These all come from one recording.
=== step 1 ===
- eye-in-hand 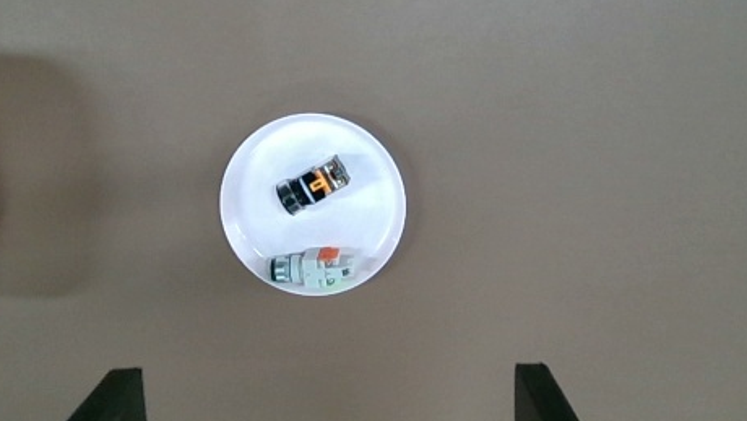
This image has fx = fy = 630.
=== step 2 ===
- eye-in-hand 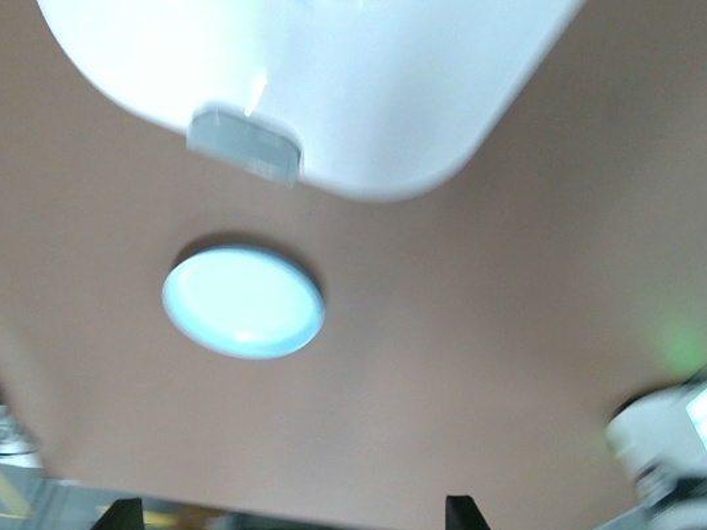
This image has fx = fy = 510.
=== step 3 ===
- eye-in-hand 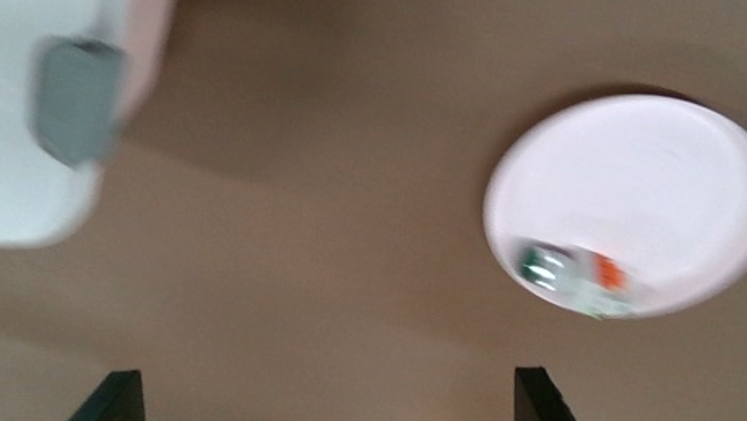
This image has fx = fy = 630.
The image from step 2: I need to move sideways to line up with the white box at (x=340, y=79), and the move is 1.8 centimeters to the right.
